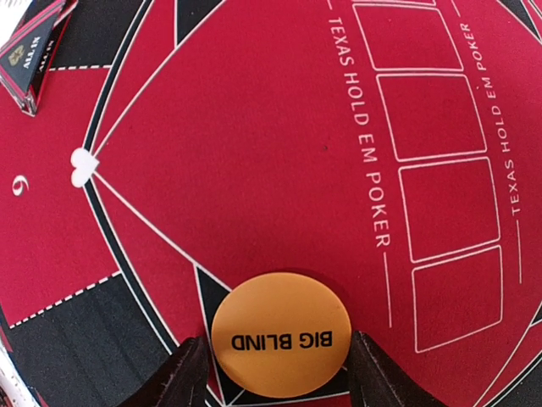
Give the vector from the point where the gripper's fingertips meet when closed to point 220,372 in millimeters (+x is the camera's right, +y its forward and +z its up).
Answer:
(-21, 1, -11)

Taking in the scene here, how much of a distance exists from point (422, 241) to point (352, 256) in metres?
0.03

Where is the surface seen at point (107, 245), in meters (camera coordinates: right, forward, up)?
(-0.064, 0.098, -0.017)

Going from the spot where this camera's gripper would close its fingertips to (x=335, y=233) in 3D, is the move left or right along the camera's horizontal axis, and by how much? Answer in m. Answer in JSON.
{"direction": "right", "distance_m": 0.020}

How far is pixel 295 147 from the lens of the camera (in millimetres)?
99

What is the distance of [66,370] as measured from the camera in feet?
0.31

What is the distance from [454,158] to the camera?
9.7 cm

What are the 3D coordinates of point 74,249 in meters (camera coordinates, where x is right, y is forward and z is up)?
(-0.082, 0.099, -0.019)

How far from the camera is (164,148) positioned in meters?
0.10

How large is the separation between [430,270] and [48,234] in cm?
15.7

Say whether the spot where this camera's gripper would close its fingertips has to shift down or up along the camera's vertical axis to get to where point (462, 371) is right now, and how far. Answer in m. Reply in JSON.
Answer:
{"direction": "down", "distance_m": 0.021}

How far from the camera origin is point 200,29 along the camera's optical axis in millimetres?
103

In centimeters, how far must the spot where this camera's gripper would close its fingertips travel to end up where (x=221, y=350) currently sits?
1.9

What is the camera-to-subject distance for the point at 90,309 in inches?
3.82

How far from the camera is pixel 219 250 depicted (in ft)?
0.32

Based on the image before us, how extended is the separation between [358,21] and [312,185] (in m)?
0.07

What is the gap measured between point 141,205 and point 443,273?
0.381 feet

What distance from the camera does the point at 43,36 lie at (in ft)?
0.33

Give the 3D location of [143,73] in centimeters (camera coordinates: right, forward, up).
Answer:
(-5.3, 10.3, 5.3)

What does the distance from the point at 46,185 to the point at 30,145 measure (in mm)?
25

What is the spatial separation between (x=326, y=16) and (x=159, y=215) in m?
0.10

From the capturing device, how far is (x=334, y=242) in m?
0.10
